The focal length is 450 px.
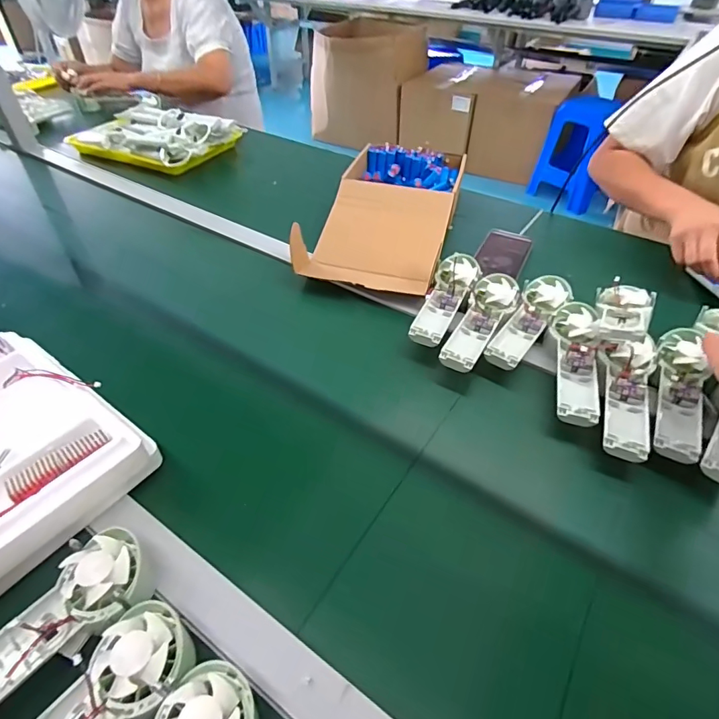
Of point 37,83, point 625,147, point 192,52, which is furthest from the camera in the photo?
point 37,83

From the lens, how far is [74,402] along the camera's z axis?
43.6 cm

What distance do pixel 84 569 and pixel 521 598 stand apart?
0.405 m

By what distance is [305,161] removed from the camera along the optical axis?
1.227 meters

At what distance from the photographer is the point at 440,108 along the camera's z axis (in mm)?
2395

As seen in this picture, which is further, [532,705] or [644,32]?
[644,32]

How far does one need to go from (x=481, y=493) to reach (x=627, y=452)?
15.4 cm

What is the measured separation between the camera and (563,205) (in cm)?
221.3

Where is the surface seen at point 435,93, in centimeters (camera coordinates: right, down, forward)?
(40.3, -140.5, 239.2)

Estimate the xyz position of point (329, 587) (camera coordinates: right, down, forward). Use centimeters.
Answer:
(-3.2, 24.3, 48.7)

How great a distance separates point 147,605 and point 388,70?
9.017 ft

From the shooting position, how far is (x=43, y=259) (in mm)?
1189

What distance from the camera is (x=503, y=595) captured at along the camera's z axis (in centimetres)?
47.7

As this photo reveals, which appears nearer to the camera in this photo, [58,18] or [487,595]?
[487,595]

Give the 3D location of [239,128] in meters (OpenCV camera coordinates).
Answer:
(-0.274, -0.527, 1.036)

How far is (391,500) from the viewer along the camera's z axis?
1.708 ft

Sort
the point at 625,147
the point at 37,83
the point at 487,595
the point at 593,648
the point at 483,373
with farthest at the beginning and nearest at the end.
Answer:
the point at 37,83 > the point at 625,147 > the point at 483,373 > the point at 487,595 > the point at 593,648

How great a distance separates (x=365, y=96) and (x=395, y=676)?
2760 millimetres

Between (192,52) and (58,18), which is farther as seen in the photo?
(58,18)

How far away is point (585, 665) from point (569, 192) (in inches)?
88.04

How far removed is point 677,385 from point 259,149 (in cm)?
102.6

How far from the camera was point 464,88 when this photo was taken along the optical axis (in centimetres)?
246.5

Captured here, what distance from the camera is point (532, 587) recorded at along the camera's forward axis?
1.541ft
